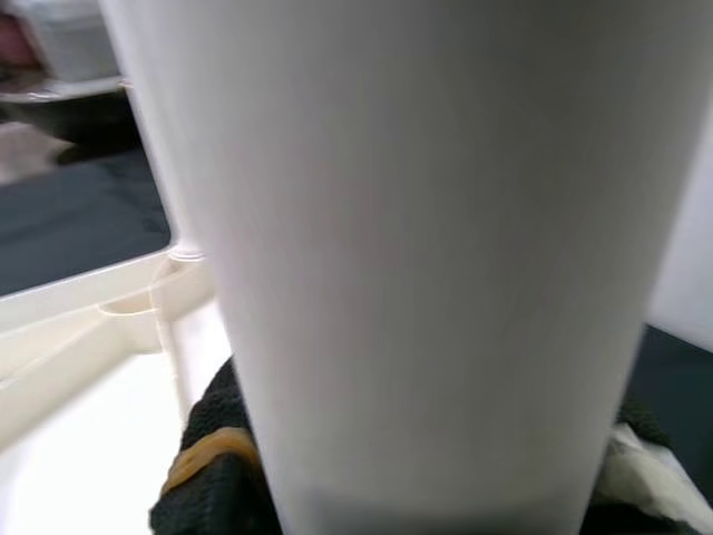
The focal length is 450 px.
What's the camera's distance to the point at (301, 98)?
In camera coordinates, the point at (301, 98) has a depth of 4.0cm.
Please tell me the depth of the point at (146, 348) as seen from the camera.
In this image, the depth of the point at (146, 348) is roughly 27.2cm.
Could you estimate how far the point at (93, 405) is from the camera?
The camera sees the point at (93, 405) at a depth of 24.0cm.
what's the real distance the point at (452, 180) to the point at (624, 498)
The distance from the point at (452, 180) to the point at (624, 498) is 5.4cm.
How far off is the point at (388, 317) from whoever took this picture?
The z-distance from the camera to the point at (388, 317) is 4.8cm.
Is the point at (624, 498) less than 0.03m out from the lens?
No
